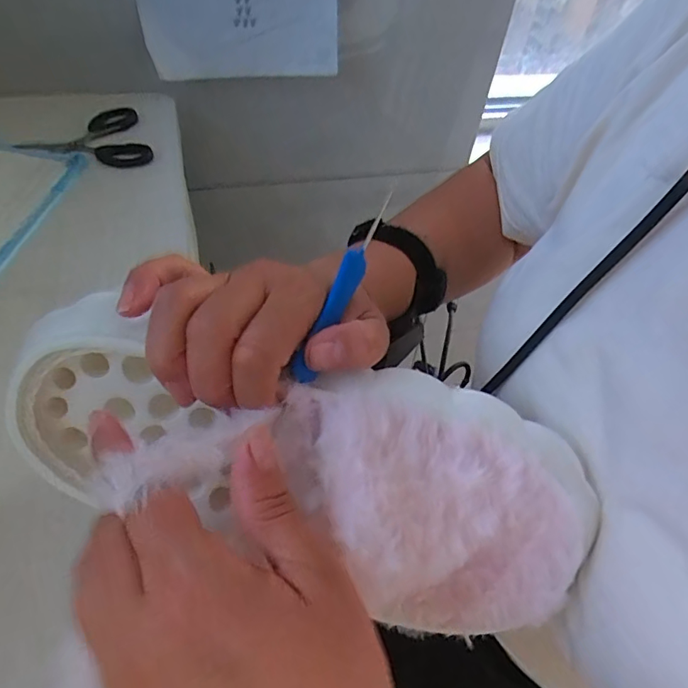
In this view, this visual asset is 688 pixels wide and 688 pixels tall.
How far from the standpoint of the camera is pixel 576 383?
0.233 metres

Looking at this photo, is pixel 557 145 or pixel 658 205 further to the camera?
pixel 557 145

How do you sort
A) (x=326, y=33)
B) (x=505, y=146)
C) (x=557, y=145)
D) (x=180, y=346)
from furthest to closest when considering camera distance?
(x=326, y=33) → (x=505, y=146) → (x=557, y=145) → (x=180, y=346)

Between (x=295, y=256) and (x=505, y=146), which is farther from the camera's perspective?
(x=295, y=256)

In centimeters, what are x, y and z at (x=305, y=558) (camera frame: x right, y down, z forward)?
(-1.2, 6.7, 15.4)

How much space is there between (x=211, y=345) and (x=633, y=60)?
0.241 metres

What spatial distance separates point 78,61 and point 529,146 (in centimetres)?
66.4

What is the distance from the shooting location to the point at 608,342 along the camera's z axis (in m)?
0.218

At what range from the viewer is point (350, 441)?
183 millimetres

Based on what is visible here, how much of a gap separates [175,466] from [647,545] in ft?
0.598

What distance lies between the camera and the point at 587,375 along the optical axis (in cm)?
22.7

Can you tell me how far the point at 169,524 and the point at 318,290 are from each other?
0.366ft

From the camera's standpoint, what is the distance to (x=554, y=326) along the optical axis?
24.0 centimetres

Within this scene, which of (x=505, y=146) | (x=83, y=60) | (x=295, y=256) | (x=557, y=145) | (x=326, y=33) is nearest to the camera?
(x=557, y=145)

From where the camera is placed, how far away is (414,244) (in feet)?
1.070

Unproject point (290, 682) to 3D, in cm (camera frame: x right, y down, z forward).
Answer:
(-1.5, 9.2, 13.4)

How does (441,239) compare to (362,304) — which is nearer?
(362,304)

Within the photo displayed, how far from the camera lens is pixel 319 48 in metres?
0.556

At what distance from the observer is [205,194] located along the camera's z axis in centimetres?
68.8

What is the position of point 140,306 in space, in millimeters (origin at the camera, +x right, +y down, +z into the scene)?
(-84, -16, 205)

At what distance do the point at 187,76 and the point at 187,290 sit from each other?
1.500ft

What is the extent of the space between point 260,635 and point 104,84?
86.6 cm

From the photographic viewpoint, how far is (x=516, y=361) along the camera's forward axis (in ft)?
0.851
